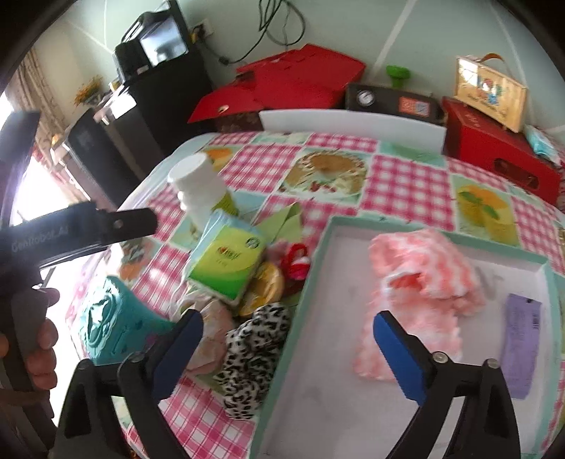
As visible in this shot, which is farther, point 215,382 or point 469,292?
point 215,382

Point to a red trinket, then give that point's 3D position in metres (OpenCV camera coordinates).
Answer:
(298, 262), at (0.010, 0.012, 0.181)

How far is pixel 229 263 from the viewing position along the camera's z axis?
0.565 ft

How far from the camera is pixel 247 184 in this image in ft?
1.037

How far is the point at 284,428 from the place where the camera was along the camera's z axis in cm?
12.8

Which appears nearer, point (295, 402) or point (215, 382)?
point (295, 402)

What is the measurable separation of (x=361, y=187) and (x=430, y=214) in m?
0.096

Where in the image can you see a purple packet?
(520,349)

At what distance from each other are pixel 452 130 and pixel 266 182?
1.391ft

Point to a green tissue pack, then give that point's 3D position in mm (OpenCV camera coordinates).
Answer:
(230, 261), at (-45, 10, 173)

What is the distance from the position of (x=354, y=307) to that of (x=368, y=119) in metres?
0.345

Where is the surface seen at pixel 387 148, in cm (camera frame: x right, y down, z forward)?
(16.3, -16.1, 29.5)

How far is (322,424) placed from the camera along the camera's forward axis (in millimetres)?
125

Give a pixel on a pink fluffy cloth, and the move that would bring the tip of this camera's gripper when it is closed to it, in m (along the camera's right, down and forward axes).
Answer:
(423,278), offset (0.087, -0.017, -0.011)

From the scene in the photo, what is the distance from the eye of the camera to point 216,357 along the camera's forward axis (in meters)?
0.140

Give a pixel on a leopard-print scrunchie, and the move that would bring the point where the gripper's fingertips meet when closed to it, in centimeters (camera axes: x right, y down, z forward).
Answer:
[249, 356], offset (-2.7, 3.9, 0.9)

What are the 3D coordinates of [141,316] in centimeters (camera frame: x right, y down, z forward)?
(-12.0, 5.6, 14.5)

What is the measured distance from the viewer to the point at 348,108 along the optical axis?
33.6cm

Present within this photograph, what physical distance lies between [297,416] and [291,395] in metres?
0.019

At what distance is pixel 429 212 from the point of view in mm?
216

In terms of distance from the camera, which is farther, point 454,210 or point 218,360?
point 454,210

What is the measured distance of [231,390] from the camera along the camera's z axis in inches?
4.66
